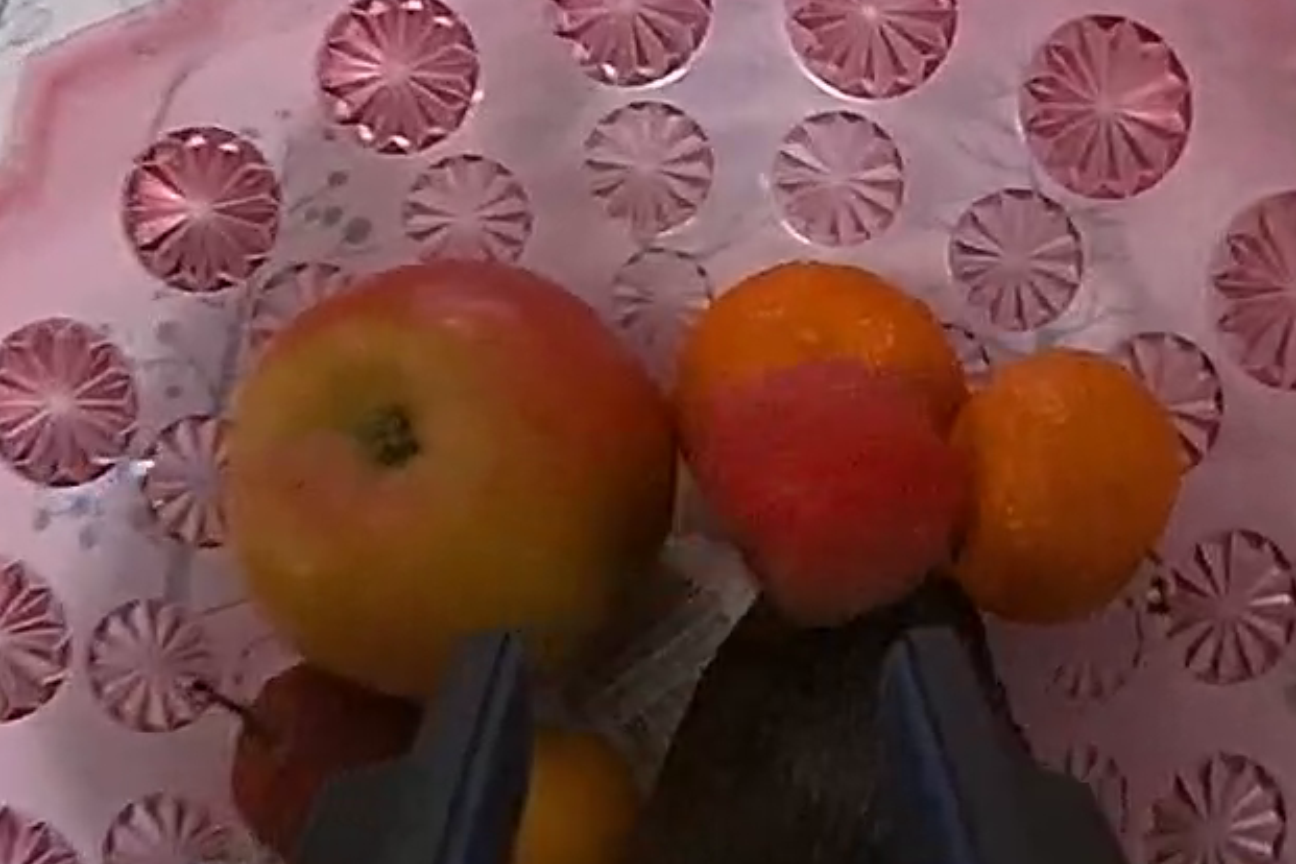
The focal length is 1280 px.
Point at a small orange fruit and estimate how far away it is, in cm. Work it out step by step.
Location: (796, 314)
Edges: (686, 339), (951, 345)
Span in pixels = sqrt((951 - 686)^2 + (345 - 339)^2) = 265 px
Actual span: about 4.0 cm
Distance = focal length * actual span / span in pixels = 1280 * 4.0 / 265 = 19.3 cm
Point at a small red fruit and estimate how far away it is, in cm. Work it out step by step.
Location: (829, 474)
Edges: (767, 373), (904, 593)
Span in pixels = sqrt((904 - 767)^2 + (593 - 373)^2) = 259 px
Actual span: about 3.2 cm
Distance = focal length * actual span / span in pixels = 1280 * 3.2 / 259 = 15.8 cm
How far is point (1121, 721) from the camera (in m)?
0.181
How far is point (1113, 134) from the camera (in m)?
0.195
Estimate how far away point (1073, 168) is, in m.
0.200
